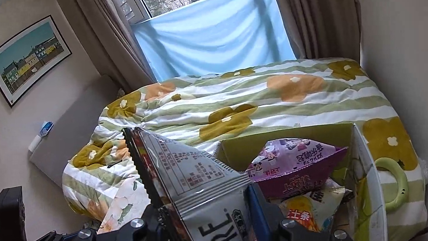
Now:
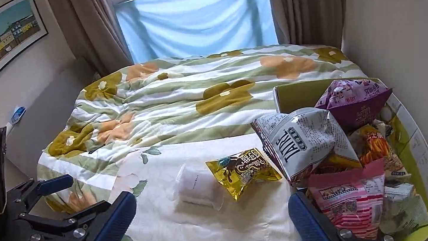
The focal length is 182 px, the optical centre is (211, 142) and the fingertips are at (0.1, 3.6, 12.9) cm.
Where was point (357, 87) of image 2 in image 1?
[285, 155]
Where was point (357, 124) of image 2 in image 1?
[287, 195]
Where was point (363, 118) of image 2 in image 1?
[297, 188]
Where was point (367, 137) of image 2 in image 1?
[286, 215]
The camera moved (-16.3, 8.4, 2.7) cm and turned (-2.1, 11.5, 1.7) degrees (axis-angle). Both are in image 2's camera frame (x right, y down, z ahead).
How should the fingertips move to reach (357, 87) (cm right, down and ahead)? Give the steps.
In image 1: (285, 155)
Lens distortion: too large to triangulate
Estimated depth ≈ 18.5 cm
Right of the camera ≈ 20.6 cm
Down from the camera ≈ -7.7 cm
From the fingertips = (right, down, depth) − fingertips = (20.6, -7.7, 18.5) − (0.1, 3.6, 12.9) = (20.5, -11.3, 5.6) cm
If I closed now, would that point be between the fingertips? no
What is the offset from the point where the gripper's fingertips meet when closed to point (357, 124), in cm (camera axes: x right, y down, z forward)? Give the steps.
In image 1: (287, 195)
Lens distortion: too large to triangulate
Estimated depth ≈ 20.2 cm
Right of the camera ≈ 21.6 cm
Down from the camera ≈ -2.6 cm
From the fingertips = (right, down, depth) − fingertips = (21.6, -2.6, 20.2) − (0.1, 3.6, 12.9) = (21.5, -6.2, 7.3) cm
If I closed now, would that point be between the fingertips? no
